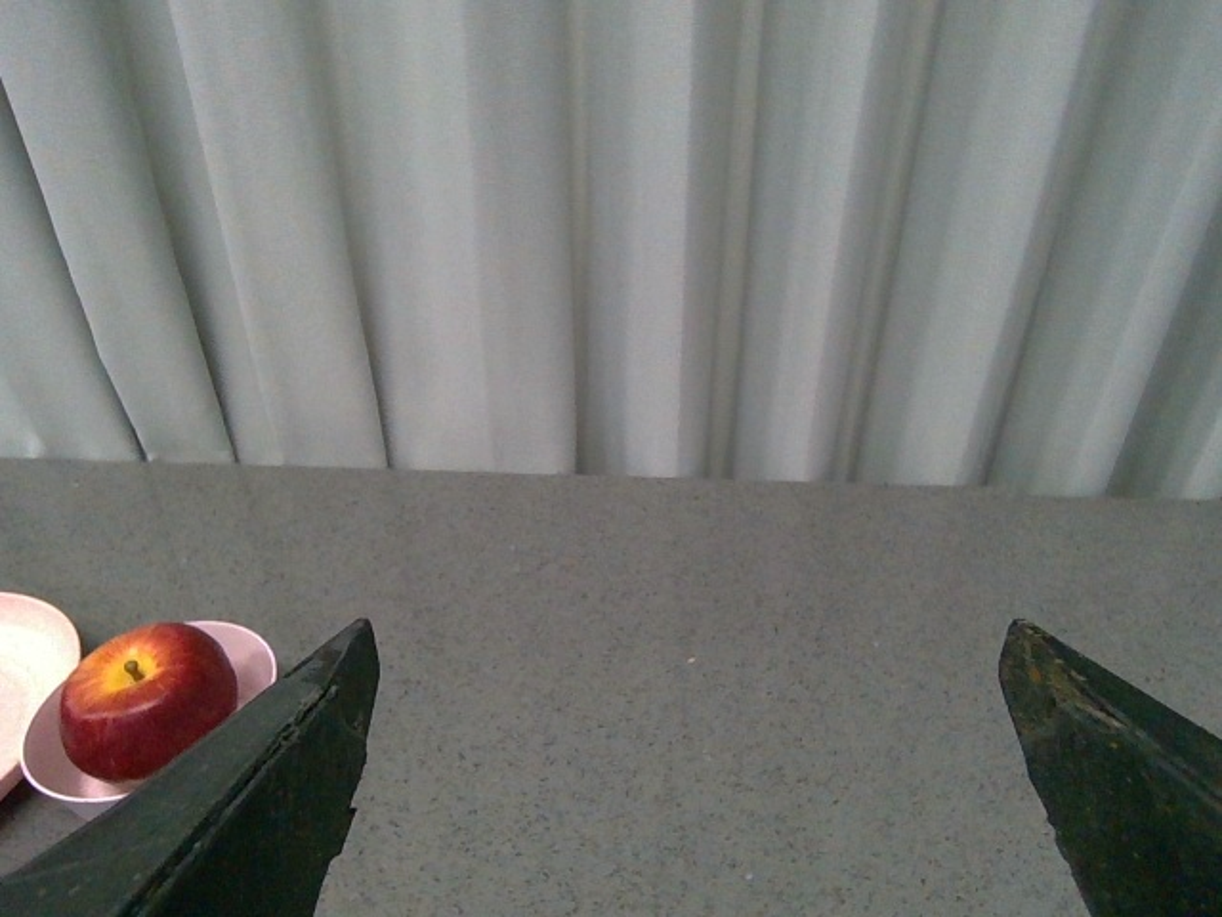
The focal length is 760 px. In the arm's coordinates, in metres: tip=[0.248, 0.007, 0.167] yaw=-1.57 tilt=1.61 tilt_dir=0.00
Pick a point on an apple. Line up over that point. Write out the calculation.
Apple: at (155, 688)
Spot straight below the gripper: below the image
Error right in the image ≈ -0.236 m
Error up in the image ≈ 0.199 m
Image right, in the arm's axes = (cos(yaw), sin(yaw)) = (cos(-1.57), sin(-1.57)) = (0.001, -1.000)
Image up, in the arm's axes = (-sin(yaw), cos(yaw)) = (1.000, 0.001)
Move = error right × image right + error up × image up = -0.236 × (0.001, -1.000) + 0.199 × (1.000, 0.001) = (0.199, 0.236) m
Goal = tip + move = (0.248, 0.007) + (0.199, 0.236) = (0.447, 0.243) m
Distance to move = √(0.199² + 0.236²) = 0.309 m
Lined up before moving (within 0.02 m)? 0.309 ≥ 0.02, so no
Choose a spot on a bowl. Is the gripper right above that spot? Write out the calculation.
Bowl: at (52, 774)
Spot straight below the gripper: below the image
Error right in the image ≈ -0.297 m
Error up in the image ≈ 0.188 m
Image right, in the arm's axes = (cos(yaw), sin(yaw)) = (cos(-1.57), sin(-1.57)) = (0.001, -1.000)
Image up, in the arm's axes = (-sin(yaw), cos(yaw)) = (1.000, 0.001)
Move = error right × image right + error up × image up = -0.297 × (0.001, -1.000) + 0.188 × (1.000, 0.001) = (0.188, 0.297) m
Goal = tip + move = (0.248, 0.007) + (0.188, 0.297) = (0.436, 0.304) m
Distance to move = √(0.188² + 0.297²) = 0.352 m
Lined up (within 0.02 m)? 0.352 ≥ 0.02, so no
